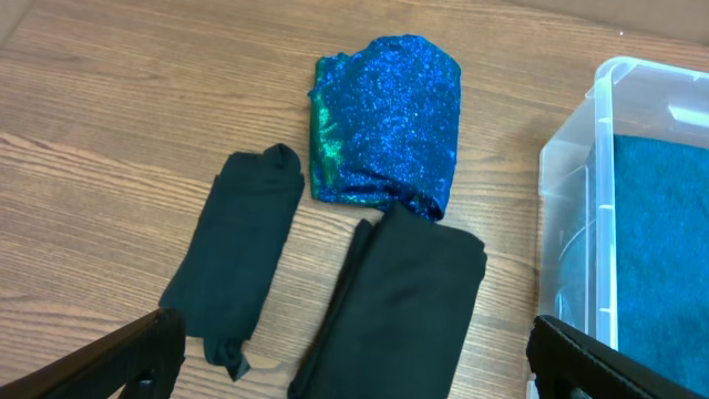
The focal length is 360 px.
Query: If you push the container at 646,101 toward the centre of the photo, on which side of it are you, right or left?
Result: right
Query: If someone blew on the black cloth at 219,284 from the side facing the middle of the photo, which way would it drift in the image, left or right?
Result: left
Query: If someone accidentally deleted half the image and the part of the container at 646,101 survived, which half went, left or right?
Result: left
